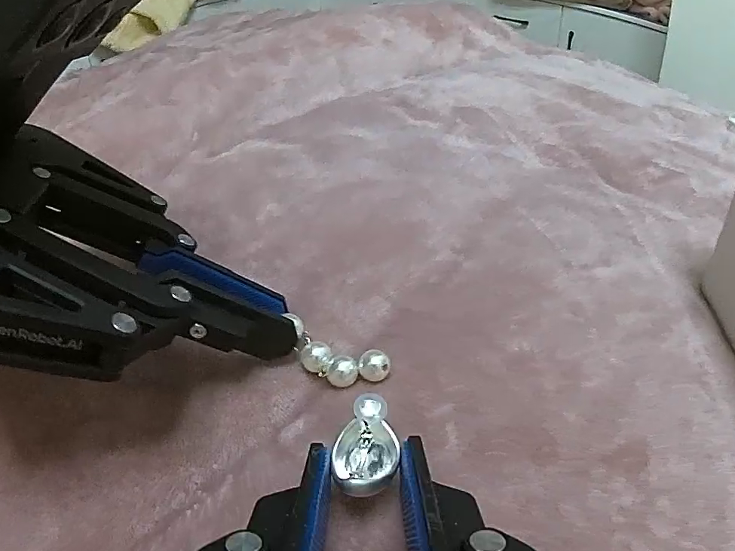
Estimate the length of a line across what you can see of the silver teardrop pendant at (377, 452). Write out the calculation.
Actual size ≈ 1.7 cm
Endpoints: (340, 434), (399, 463)
Apparent size = √((399 - 340)² + (463 - 434)²) = 66 px
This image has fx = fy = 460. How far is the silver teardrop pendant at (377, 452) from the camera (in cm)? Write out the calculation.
Distance = focal length · actual size / apparent size = 460 · 1.7 / 66 = 11.8 cm
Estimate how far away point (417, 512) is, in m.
0.09
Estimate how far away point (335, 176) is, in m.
0.24
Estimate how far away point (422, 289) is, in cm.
19.7
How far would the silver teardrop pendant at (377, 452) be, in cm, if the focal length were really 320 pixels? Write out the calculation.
Distance = focal length · actual size / apparent size = 320 · 1.7 / 66 = 8.2 cm
